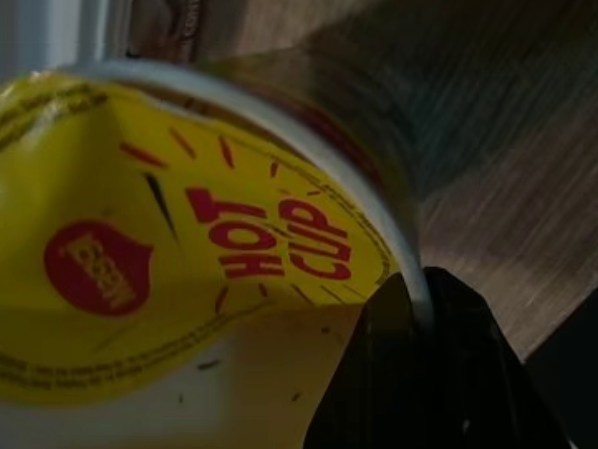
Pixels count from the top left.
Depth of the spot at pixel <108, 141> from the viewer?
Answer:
106 mm.
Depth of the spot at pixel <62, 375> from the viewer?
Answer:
120 mm.
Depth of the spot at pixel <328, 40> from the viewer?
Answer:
173 mm.
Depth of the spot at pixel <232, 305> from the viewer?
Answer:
143 mm.
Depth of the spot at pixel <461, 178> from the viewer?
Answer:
170 mm.
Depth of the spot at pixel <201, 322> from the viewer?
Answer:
141 mm.
